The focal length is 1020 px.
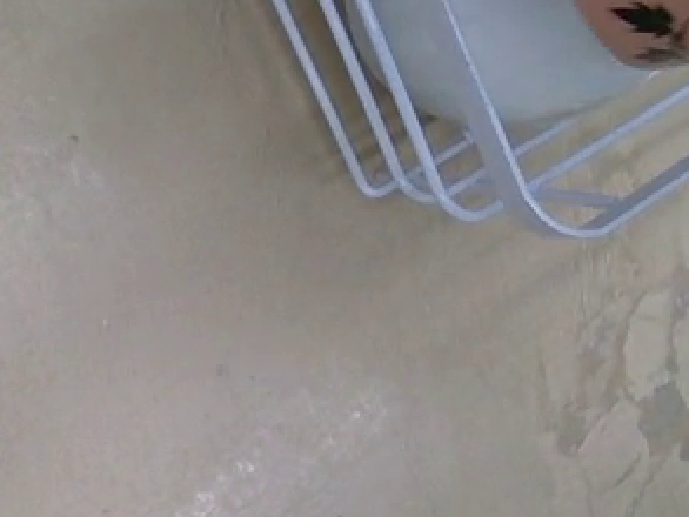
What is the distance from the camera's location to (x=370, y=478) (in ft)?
1.218

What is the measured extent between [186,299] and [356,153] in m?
0.082

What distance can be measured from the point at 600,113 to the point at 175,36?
0.175 meters

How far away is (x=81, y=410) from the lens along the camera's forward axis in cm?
32.0

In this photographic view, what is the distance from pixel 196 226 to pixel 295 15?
0.081m

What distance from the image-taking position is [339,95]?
0.369 metres

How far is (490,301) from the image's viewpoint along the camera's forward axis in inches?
15.65

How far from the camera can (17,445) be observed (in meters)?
0.309

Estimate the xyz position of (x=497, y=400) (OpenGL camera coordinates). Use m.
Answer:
(0.056, -0.055, -0.398)

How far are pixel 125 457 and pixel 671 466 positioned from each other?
0.764 feet

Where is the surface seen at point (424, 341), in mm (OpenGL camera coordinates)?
(27, -31, -383)

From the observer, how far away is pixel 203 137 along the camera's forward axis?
0.344m

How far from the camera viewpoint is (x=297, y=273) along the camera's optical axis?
359 millimetres

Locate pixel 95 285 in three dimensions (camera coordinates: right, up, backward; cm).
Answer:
(-8.1, -0.9, -32.4)

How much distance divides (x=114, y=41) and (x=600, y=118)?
196mm

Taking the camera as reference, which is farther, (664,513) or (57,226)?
(664,513)

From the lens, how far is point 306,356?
0.360 metres

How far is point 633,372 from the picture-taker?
43.0cm

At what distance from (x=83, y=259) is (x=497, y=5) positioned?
143 millimetres
